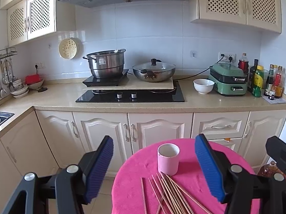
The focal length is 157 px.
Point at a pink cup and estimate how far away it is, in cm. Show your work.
Location: (168, 159)
Edges: (157, 159), (179, 159)
Size in the image = 179 - 157 = 22 px
Real size ≈ 7.8 cm
Depth = focal length · real size / size in the image = 157 · 7.8 / 22 = 55.7 cm
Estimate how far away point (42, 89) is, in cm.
133.4
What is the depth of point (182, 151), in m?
0.693
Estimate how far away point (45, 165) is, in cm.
107.0
